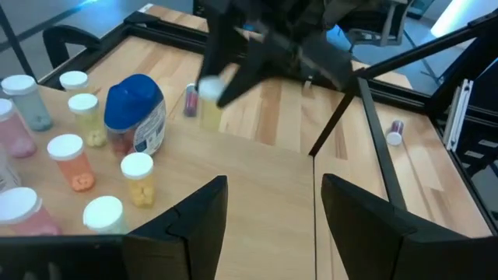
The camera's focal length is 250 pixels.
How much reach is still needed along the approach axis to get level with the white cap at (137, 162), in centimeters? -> 10.5 cm
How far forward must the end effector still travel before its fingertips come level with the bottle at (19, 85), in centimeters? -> 16.0 cm
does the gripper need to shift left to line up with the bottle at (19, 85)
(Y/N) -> Y
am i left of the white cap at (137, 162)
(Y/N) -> N
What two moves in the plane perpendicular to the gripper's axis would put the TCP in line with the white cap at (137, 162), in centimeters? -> left: 11.1 cm, down: 3.7 cm
